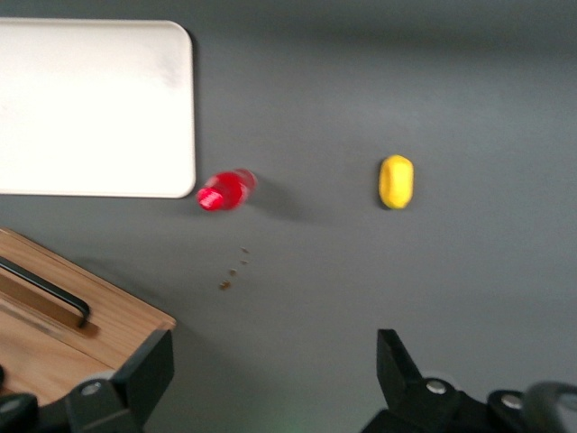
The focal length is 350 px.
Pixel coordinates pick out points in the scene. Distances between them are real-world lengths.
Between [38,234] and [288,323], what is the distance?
458 millimetres

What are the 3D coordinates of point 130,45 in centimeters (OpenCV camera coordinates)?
(-25.0, -26.4, 53.0)

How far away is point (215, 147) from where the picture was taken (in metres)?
0.56

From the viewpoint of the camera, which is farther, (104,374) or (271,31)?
(271,31)

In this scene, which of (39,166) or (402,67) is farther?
(39,166)

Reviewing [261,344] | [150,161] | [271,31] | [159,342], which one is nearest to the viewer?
[159,342]

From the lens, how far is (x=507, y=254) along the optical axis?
58.0 cm

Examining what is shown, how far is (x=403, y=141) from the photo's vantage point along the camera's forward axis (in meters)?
0.55

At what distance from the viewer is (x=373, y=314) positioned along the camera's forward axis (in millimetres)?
604

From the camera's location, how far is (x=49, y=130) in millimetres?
557

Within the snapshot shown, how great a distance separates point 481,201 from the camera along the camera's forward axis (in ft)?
1.85

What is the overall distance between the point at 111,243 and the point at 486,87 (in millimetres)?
659

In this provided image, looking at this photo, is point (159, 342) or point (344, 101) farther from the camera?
point (344, 101)

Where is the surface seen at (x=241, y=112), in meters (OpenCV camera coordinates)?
(-0.081, -0.164, 0.546)

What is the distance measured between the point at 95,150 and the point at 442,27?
0.58m

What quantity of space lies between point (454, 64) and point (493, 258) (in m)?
0.32

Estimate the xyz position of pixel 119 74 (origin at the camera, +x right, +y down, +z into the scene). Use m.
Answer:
(-0.271, -0.223, 0.539)

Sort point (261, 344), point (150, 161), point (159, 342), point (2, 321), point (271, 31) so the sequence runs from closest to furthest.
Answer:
point (159, 342) < point (2, 321) < point (271, 31) < point (150, 161) < point (261, 344)

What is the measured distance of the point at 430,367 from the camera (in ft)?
2.04

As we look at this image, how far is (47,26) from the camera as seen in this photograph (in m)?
0.53

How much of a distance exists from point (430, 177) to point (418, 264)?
0.15 meters

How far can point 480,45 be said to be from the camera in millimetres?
521

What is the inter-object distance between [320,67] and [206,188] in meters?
0.28
